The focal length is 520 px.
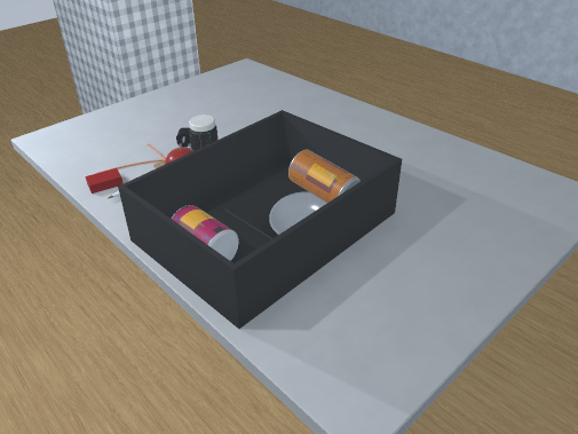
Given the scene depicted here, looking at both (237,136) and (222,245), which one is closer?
(222,245)

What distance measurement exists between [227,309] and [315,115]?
2.352ft

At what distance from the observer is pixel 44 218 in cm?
232.0

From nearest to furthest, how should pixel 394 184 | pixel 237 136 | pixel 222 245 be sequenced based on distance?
pixel 222 245
pixel 394 184
pixel 237 136

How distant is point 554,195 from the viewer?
1053mm

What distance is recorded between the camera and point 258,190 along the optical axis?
1070mm

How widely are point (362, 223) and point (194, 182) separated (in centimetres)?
32.7

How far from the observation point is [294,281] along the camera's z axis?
0.841 meters

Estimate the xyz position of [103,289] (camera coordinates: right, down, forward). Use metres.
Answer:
(-0.706, 0.274, 1.959)

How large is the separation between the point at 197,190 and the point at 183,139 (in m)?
0.239

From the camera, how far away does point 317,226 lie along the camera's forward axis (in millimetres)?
822

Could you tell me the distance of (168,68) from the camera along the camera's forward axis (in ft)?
7.138

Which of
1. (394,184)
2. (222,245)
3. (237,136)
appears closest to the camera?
(222,245)

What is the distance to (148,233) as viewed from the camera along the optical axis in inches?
34.28

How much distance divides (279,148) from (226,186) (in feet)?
0.522

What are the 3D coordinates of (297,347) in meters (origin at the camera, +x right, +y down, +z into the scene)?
(0.011, 0.187, 0.755)

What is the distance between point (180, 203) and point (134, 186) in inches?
4.63

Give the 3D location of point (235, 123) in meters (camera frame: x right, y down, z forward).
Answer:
(-0.138, -0.240, 1.321)

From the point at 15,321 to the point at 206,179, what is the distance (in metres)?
1.241

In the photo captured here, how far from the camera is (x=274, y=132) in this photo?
110.2 centimetres

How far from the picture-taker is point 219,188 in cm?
105.0
